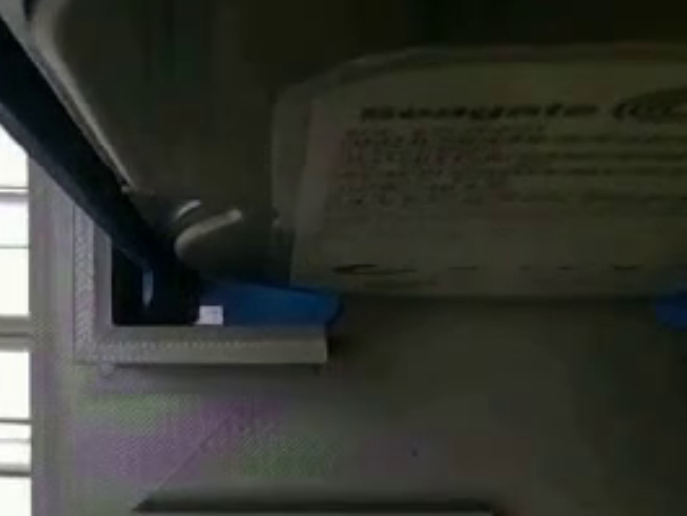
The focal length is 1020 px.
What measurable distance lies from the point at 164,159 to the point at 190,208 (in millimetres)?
27

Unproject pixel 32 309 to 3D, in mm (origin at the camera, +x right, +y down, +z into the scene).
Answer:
(-52, 8, 167)

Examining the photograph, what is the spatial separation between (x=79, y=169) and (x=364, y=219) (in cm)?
2.6

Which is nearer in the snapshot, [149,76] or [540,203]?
[149,76]

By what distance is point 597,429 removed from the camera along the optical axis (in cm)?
16.9

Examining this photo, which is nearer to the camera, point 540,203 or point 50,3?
point 50,3

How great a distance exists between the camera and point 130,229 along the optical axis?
10.7 cm

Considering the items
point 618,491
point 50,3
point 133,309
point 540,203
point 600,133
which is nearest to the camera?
point 50,3

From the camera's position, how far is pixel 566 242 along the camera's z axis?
109mm

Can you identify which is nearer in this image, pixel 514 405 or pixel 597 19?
pixel 597 19

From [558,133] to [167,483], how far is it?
11.5 centimetres

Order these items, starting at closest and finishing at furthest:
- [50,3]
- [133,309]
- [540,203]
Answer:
[50,3]
[540,203]
[133,309]

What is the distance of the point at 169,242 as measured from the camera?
0.390 ft

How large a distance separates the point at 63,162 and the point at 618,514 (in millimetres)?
124

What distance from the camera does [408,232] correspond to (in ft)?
0.327

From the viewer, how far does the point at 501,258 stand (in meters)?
0.119

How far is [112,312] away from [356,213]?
0.051m

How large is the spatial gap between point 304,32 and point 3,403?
0.138 metres

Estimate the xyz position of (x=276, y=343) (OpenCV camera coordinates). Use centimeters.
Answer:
(-0.9, 1.1, 12.9)

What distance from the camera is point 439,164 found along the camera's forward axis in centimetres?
7.3

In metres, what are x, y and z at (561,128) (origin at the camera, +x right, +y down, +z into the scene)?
(0.013, -0.008, 0.064)

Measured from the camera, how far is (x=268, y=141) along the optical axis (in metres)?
0.065

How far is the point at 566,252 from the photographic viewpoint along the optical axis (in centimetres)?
11.6
